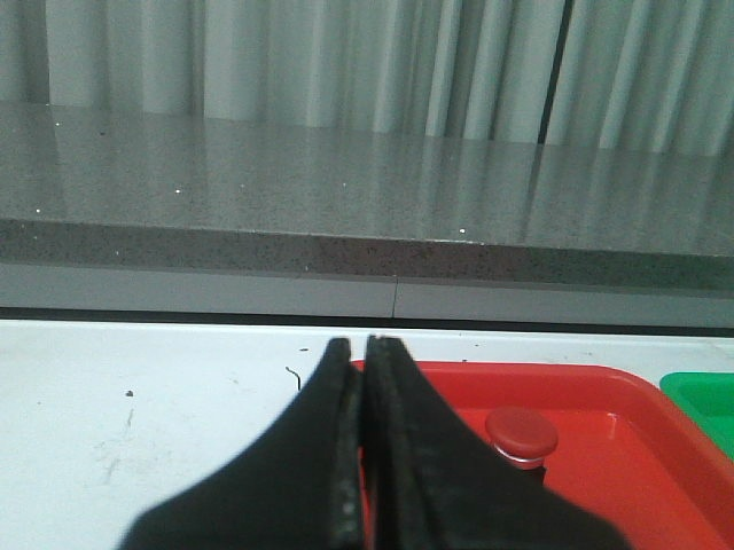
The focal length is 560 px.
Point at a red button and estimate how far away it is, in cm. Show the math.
Pixel: (518, 430)
Edge pixels: (486, 425), (558, 440)
Span in pixels = √((558 − 486)² + (440 − 425)²) = 74 px
Physical span ≈ 3.8 cm
Depth = focal length × physical span / span in pixels = 560 × 3.8 / 74 = 28.8 cm
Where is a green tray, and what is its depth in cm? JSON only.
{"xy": [704, 394], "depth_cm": 45.7}
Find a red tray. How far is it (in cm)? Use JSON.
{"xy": [631, 458], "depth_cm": 40.2}
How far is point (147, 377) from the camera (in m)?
0.452
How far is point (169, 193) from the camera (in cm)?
60.2
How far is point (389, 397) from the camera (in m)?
0.092
